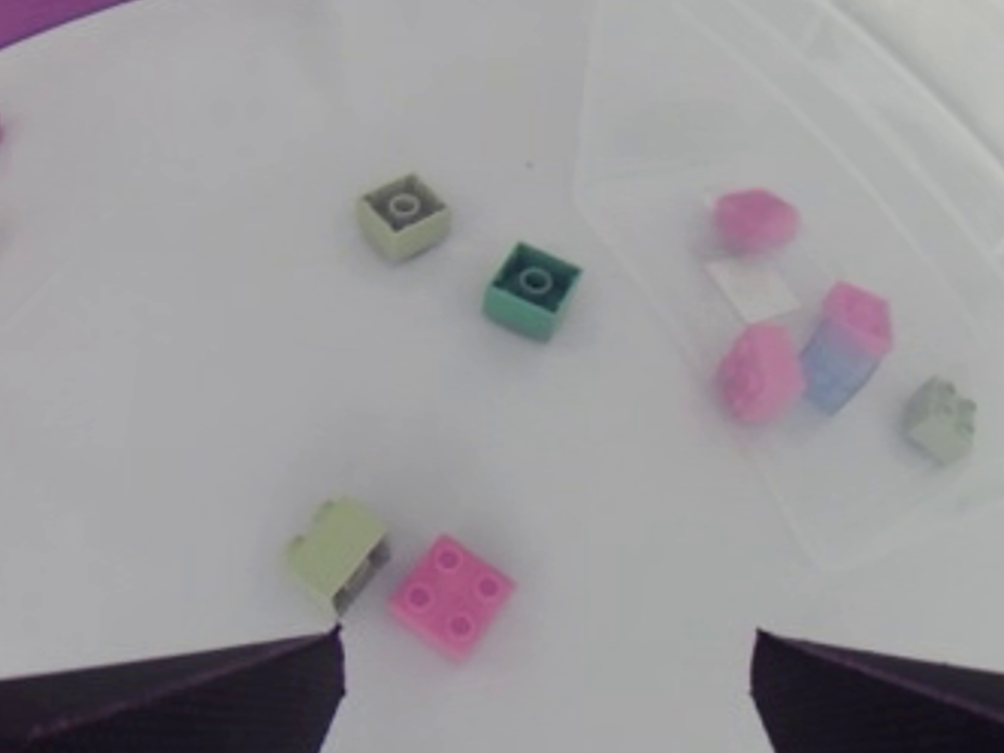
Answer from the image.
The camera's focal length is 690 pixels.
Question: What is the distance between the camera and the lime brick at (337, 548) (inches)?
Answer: 8.2

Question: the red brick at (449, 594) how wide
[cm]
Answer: 3.1

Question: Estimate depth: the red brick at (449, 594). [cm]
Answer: 22.3

